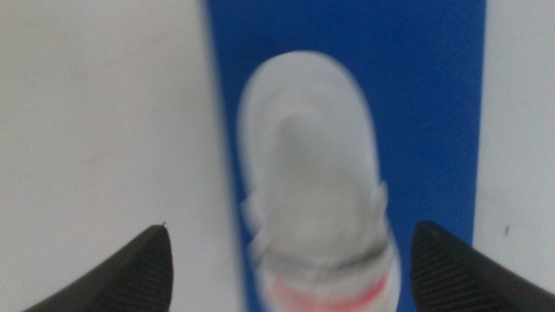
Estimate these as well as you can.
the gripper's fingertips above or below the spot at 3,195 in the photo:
below
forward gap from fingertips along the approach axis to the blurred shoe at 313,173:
4.3 centimetres
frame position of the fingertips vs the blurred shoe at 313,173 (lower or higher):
lower
